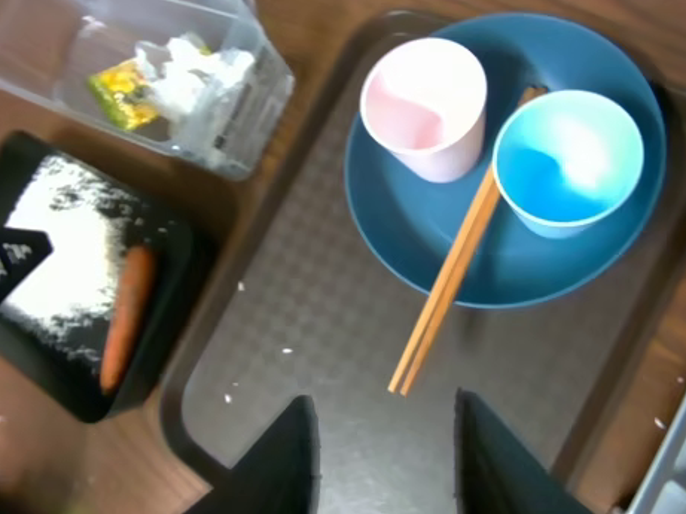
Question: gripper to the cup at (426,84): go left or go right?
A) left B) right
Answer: B

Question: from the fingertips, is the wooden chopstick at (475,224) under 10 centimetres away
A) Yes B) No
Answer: B

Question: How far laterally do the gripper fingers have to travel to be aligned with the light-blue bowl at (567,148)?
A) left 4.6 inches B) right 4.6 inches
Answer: B

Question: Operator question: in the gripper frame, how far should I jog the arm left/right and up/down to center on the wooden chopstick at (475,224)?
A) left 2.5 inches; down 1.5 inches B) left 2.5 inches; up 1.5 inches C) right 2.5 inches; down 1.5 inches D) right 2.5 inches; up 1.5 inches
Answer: C

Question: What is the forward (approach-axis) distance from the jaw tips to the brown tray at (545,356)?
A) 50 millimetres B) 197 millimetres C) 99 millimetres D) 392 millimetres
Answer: B

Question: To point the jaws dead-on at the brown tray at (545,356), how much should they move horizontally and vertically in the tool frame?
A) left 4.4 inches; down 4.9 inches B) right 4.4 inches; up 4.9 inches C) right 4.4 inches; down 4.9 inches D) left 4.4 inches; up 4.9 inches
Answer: C

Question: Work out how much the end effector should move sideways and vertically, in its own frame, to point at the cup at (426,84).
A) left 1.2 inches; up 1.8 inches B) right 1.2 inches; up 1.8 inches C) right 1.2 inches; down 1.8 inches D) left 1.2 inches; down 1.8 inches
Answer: B

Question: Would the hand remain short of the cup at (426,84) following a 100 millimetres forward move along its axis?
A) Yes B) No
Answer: A

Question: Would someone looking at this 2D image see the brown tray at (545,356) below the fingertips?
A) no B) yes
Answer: A

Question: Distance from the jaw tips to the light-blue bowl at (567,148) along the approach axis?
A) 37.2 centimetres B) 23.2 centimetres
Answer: B

